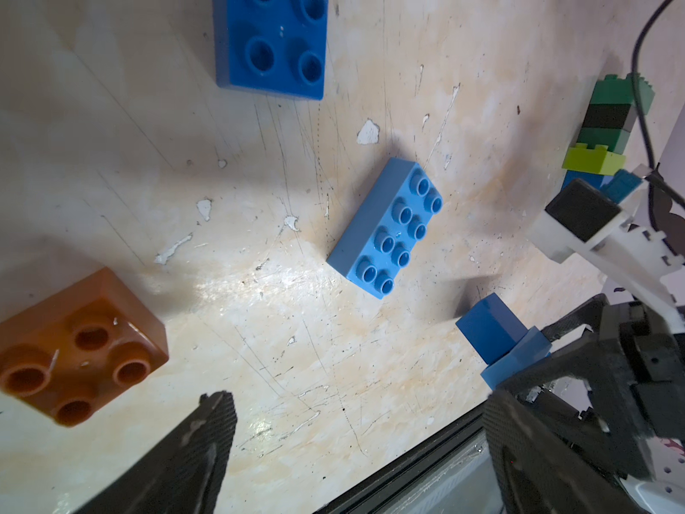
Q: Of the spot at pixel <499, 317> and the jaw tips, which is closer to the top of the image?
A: The spot at pixel <499, 317>
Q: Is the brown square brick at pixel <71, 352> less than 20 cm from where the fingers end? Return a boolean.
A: True
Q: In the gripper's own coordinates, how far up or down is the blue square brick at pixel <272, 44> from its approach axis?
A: Up by 9.9 cm
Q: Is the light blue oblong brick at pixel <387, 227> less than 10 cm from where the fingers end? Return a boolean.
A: True
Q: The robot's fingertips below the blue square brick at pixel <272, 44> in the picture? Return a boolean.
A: True
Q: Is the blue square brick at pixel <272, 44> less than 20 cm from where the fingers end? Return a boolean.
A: True
